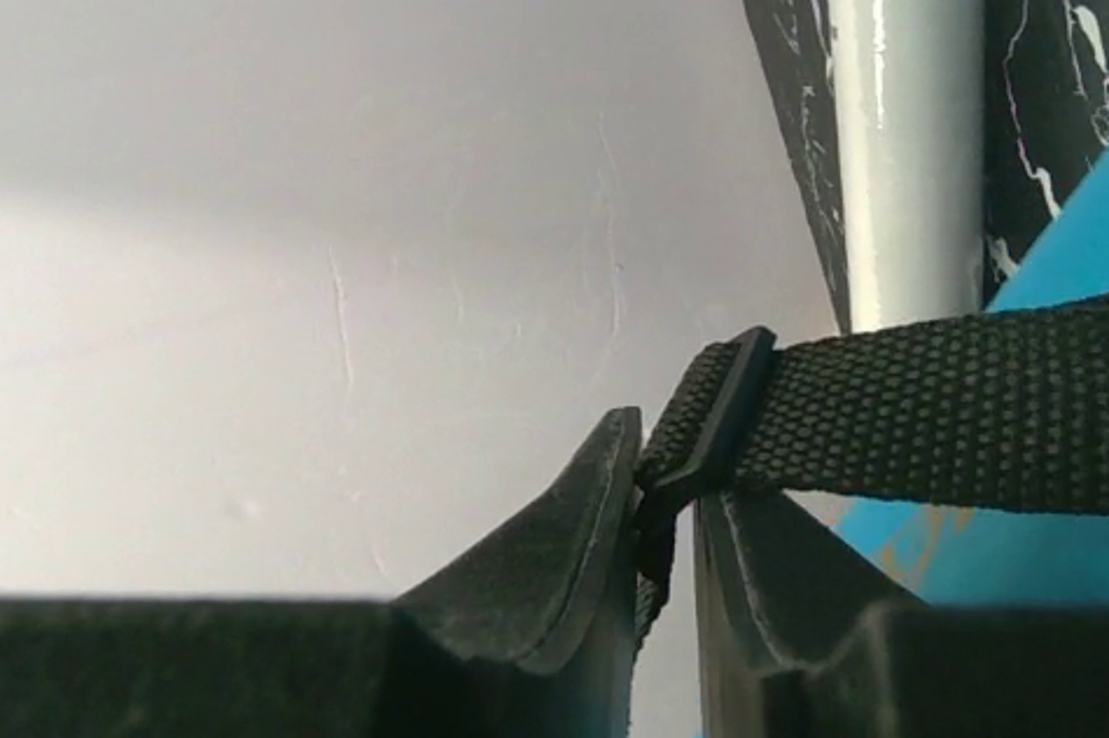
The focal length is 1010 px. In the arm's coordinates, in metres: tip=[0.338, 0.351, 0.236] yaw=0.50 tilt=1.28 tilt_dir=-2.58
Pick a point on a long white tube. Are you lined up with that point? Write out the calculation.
Long white tube: pixel (904, 108)
Where the gripper would land if lowered vertically: right of the picture
Error right in the picture ≈ -0.203 m
Error up in the picture ≈ -0.151 m
Picture right, in the arm's axes = (cos(yaw), sin(yaw)) = (cos(0.50), sin(0.50)) = (0.878, 0.479)
Picture up, in the arm's axes = (-sin(yaw), cos(yaw)) = (-0.479, 0.878)
Move = error right × picture right + error up × picture up = -0.203 × (0.878, 0.479) + (-0.151) × (-0.479, 0.878) = (-0.106, -0.230) m
Goal = tip + move = (0.338, 0.351) + (-0.106, -0.230) = (0.232, 0.121) m
Length of the move = √((-0.106)² + (-0.230)²) = 0.253 m
Lined up (within 0.02 m)? 0.253 ≥ 0.02, so no
